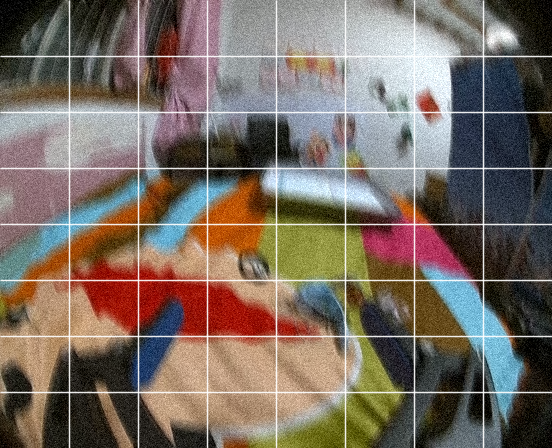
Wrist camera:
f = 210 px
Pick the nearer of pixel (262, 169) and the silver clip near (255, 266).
silver clip near (255, 266)
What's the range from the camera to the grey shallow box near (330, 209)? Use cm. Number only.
45.3
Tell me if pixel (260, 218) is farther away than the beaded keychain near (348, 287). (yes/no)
Yes.
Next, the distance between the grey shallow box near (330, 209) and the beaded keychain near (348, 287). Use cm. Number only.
18.5
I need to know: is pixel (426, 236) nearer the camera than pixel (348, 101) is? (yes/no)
Yes.
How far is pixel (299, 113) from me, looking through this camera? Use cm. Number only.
204.4
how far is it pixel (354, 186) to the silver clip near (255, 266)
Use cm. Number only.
47.0
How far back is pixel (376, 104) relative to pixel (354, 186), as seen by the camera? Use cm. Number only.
121.8
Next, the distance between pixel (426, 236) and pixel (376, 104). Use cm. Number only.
221.7
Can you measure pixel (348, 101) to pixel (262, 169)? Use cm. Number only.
134.3
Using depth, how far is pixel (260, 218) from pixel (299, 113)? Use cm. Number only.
211.3
